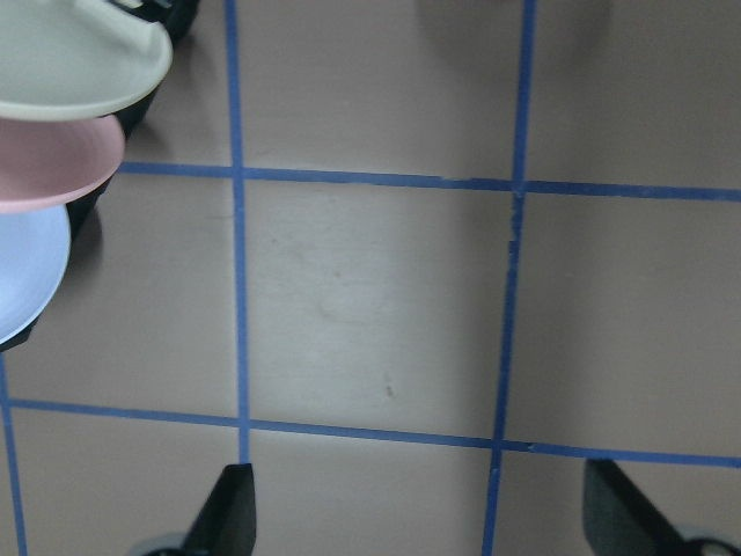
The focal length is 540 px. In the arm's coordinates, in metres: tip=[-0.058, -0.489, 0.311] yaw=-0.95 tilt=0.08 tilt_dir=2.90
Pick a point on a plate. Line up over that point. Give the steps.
Plate: at (81, 58)
Going straight down, the gripper lands at: (412, 284)
Offset right in the image: about -0.237 m
Offset up in the image: about 0.184 m
Image right, in the arm's axes = (cos(yaw), sin(yaw)) = (cos(-0.95), sin(-0.95)) = (0.582, -0.813)
Image up, in the arm's axes = (-sin(yaw), cos(yaw)) = (0.813, 0.582)
Move = offset right * image right + offset up * image up = -0.237 * (0.582, -0.813) + 0.184 * (0.813, 0.582) = (0.012, 0.300) m
Target = tip + move = (-0.058, -0.489) + (0.012, 0.300) = (-0.046, -0.189) m
Length of the move = sqrt(0.012^2 + 0.300^2) = 0.300 m
Lined up already (within 0.02 m)? 0.300 >= 0.02, so no
